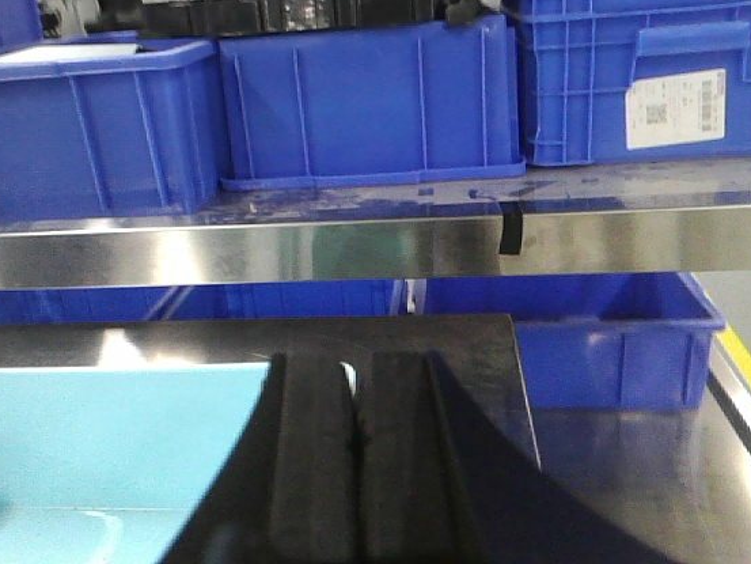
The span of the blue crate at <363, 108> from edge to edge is seventeen centimetres.
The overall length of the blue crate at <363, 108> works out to thirty-two centimetres.
